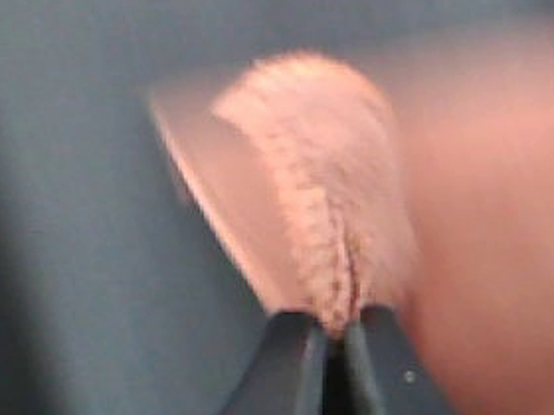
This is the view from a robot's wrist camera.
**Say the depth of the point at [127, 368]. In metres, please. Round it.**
0.33 m

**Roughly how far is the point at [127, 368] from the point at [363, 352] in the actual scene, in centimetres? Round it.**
24 cm

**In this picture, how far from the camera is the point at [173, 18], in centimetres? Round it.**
37 cm

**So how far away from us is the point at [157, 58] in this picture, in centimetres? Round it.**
36 cm

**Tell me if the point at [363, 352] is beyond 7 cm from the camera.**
yep

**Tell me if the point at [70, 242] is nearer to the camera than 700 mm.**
yep

